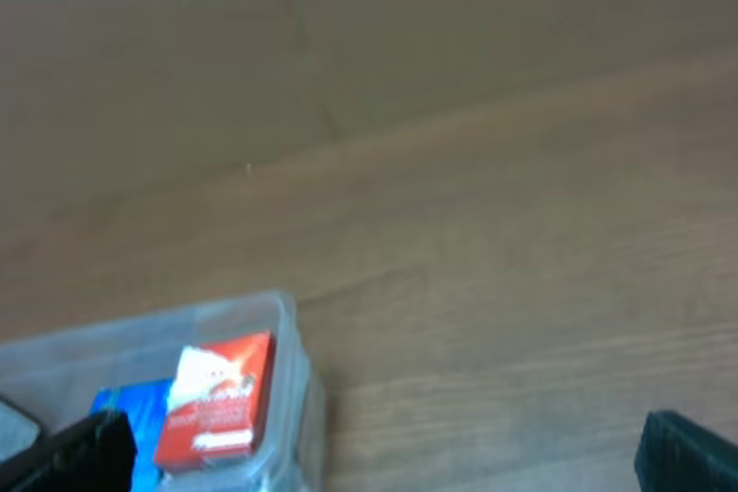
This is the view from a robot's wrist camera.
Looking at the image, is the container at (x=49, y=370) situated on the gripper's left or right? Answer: left
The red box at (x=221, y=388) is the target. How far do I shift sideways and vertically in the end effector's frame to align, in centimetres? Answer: 10cm left, 16cm down
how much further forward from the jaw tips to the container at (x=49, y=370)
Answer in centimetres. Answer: ~27cm
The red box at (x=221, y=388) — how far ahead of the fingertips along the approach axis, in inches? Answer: ~8in
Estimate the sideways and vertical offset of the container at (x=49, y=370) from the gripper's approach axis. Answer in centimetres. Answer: 27cm left, 20cm down
